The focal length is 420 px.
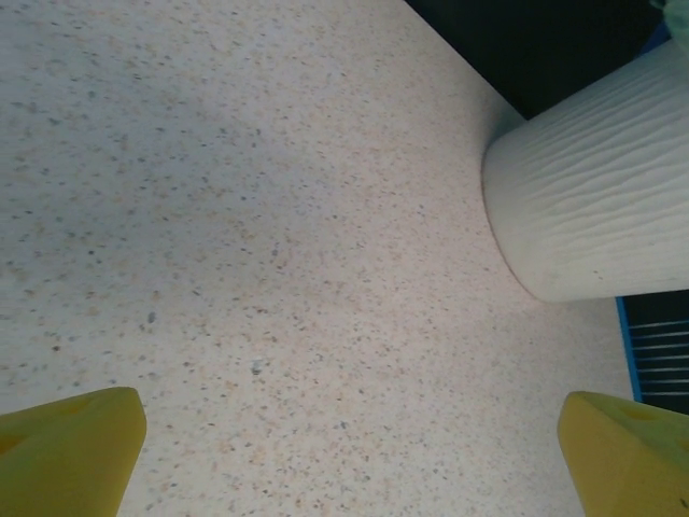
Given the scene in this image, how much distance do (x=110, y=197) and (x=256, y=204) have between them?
84 mm

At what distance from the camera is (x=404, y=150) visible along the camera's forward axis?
0.390 meters

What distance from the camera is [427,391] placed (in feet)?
1.074

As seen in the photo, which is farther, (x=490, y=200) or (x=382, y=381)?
(x=490, y=200)

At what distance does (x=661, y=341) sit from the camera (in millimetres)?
680

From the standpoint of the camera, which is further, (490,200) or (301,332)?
(490,200)

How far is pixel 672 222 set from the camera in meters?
0.346

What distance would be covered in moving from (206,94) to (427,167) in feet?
0.738

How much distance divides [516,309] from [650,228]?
0.486ft

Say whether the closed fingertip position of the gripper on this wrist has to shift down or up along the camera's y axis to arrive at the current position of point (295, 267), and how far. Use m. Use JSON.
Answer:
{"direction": "up", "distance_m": 0.028}

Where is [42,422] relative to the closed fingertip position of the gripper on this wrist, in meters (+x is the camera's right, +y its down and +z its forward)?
(-0.054, -0.005, -0.020)

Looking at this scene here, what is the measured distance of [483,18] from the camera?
1.631ft

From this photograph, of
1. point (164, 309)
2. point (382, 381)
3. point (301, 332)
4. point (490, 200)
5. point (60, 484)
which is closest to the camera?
point (60, 484)

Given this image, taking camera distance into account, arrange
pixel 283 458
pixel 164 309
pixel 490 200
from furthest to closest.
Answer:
pixel 490 200 → pixel 283 458 → pixel 164 309

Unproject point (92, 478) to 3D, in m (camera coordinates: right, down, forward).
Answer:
(-0.047, 0.041, 0.077)

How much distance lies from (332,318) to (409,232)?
121 millimetres

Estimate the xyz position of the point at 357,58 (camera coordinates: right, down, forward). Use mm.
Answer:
(12, -181, 378)

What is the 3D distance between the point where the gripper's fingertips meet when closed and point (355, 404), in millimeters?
195

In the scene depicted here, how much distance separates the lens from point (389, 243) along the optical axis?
34.1cm

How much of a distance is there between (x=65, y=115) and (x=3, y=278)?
0.085 metres

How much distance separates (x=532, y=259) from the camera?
44.2cm

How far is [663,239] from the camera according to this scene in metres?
0.358

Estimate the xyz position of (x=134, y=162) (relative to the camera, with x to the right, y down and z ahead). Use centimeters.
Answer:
(-11.2, -5.1, 22.1)

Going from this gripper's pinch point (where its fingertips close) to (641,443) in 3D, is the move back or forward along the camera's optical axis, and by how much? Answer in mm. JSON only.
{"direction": "back", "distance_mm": 25}

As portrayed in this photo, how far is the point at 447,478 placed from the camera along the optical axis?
1.038 ft

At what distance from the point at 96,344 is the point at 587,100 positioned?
0.454 m

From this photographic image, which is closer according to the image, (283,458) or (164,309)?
(164,309)
